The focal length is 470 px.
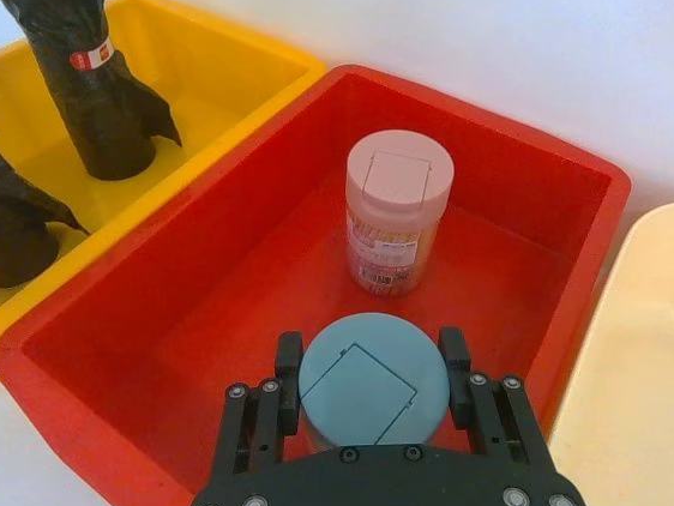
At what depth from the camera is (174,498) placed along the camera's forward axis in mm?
144

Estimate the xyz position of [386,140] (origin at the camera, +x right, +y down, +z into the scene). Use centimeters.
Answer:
(2.4, -5.3, 22.3)

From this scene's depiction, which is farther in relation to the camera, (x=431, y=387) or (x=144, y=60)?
(x=144, y=60)

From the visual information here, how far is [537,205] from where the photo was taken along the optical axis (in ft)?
0.874

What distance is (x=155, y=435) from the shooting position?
0.223 m

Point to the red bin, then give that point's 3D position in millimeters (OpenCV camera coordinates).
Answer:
[148,303], at (-89, 24, 224)

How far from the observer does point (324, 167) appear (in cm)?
30.9

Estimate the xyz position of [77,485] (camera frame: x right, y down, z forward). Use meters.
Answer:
(-0.116, 0.103, 0.214)

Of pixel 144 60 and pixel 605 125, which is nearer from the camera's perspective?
pixel 605 125

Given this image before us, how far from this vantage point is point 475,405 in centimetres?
13.1

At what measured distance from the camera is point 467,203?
29.6 cm

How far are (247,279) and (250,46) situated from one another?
0.503 feet

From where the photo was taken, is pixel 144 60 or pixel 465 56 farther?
pixel 144 60

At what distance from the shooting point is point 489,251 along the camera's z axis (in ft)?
0.928

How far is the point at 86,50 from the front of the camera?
0.816 ft

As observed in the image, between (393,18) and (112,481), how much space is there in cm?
25.8

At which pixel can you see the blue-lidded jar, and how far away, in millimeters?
(362, 402), 141 millimeters

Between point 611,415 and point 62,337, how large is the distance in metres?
0.252

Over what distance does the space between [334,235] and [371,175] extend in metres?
0.084
